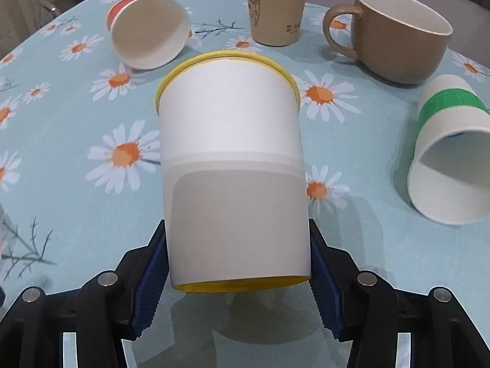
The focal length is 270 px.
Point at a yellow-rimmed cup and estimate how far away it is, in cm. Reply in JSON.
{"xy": [232, 169], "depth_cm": 9.2}
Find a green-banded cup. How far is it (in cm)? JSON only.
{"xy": [459, 151], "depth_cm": 15.7}
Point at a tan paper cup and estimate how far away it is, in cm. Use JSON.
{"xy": [275, 1], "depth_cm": 21.7}
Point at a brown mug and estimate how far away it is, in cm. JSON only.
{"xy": [395, 39], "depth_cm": 17.7}
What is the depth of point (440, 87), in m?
0.143
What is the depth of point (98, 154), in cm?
18.3
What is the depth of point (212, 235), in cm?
8.5
